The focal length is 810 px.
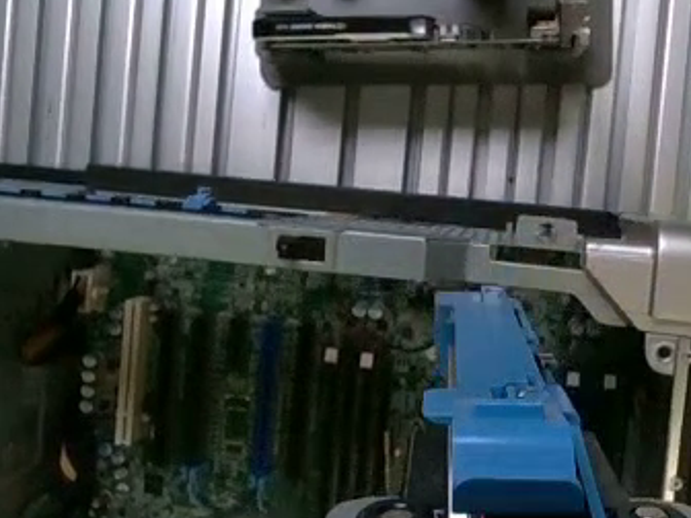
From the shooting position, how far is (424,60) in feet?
1.471

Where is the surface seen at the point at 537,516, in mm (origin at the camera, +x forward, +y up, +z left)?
(107, -34, -26)

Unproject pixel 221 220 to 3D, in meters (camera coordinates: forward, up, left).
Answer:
(0.327, 0.015, 0.048)

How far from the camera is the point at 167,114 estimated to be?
1.631 ft

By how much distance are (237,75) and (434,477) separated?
0.402m

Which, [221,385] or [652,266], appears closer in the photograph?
[652,266]

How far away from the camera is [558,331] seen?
45.3cm

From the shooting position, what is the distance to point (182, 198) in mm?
489

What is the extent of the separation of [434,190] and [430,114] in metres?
0.045

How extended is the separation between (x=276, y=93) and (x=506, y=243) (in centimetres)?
21.5

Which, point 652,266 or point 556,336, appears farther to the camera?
point 556,336

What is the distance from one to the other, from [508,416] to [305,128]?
0.380 metres

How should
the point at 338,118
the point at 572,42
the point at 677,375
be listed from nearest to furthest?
the point at 677,375, the point at 572,42, the point at 338,118

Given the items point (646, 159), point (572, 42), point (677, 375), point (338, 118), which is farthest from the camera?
point (338, 118)

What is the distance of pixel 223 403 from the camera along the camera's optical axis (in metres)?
0.495

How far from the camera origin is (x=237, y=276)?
48.8 centimetres

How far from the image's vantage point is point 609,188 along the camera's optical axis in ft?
1.487

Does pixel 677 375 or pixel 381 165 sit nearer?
pixel 677 375

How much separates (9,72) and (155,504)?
0.278 meters

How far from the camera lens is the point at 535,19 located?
0.416 metres

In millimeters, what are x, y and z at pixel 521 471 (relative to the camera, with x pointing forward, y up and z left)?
(107, -28, -23)

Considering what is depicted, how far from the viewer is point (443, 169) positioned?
472 millimetres

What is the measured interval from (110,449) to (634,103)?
370 millimetres
